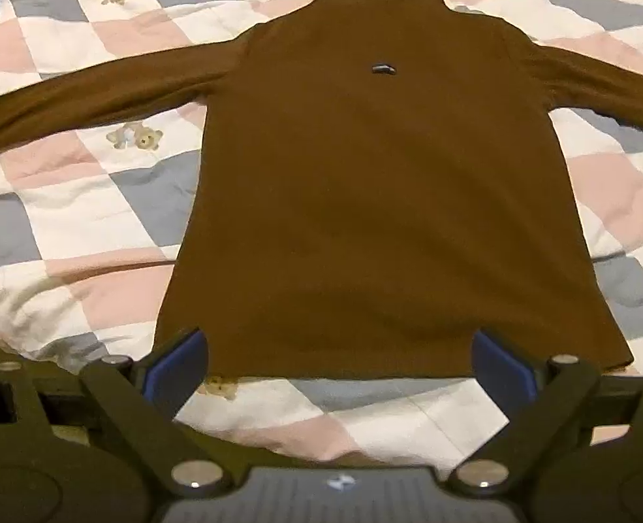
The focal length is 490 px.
Looking at this photo, what's the depth of point (243, 46)? (in m) Reply in plain English.
Point (243, 46) lies at roughly 0.628 m from the camera.
How far is point (499, 452) located from point (561, 153)? (in m) Reply in plain English.
The 3D distance between point (499, 452) and point (561, 153) comes to 0.525 m.
From the camera, how far is point (232, 48)? (in m) Reply in plain English.
Point (232, 48) sits 0.630 m from the camera.
how far away is point (533, 293) from the camera in this shot
(in m) Reply in plain English.
The z-distance from the camera to point (533, 293) is 0.435 m.
So is point (470, 131) further from the camera than 0.4 m, would you say? Write 1 for yes and 0 for no.
1
In this photo, does point (379, 153) lie less than 0.3 m from the point the shot was taken from? Write 1 for yes and 0 for no.
0
